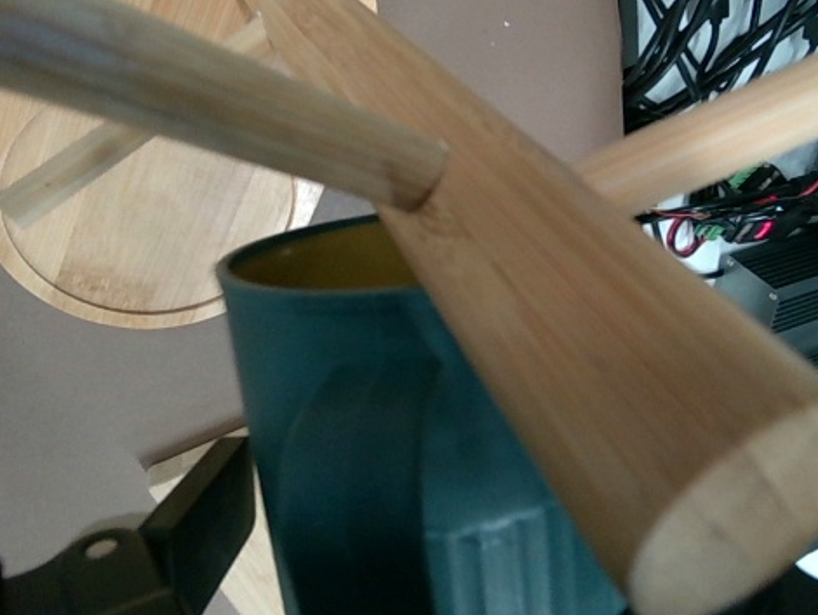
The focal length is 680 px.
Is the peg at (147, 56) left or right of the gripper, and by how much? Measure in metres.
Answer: left: 0.017
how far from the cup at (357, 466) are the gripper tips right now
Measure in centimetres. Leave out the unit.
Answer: 7.9
